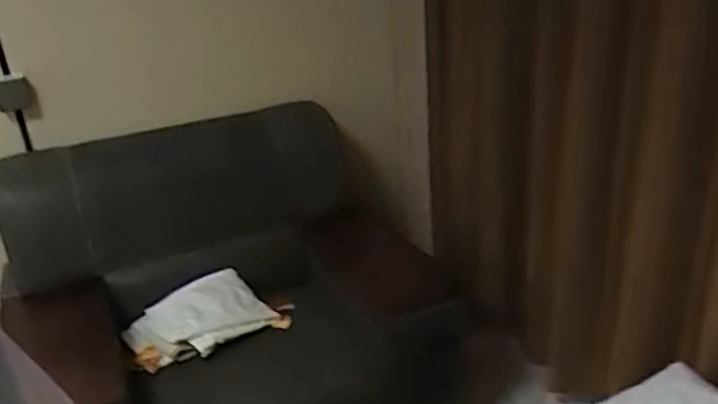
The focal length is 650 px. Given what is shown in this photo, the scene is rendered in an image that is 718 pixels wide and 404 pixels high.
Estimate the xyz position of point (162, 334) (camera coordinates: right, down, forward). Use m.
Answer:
(-0.481, 0.326, 1.585)

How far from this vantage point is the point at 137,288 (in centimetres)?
170.4

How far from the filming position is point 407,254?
1743mm

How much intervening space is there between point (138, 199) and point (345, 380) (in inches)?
29.19

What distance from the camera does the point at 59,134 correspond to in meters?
1.692

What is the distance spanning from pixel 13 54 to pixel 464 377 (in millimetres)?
1443

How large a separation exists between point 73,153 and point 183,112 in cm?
31.6

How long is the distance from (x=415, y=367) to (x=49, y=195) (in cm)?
106.3

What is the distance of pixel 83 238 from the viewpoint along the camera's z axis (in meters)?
1.714

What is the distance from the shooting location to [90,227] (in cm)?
171.9

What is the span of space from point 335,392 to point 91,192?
84.7 cm

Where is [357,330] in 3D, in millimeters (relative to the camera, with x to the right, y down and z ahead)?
(-3, 345, 1728)

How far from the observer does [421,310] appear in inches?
66.44

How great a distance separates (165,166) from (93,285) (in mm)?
366

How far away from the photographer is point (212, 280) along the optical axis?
5.669 feet

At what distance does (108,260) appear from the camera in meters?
1.715

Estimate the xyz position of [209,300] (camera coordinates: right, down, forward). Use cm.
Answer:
(-37.3, 24.6, 161.6)

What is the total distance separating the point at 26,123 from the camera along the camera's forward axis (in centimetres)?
167.5
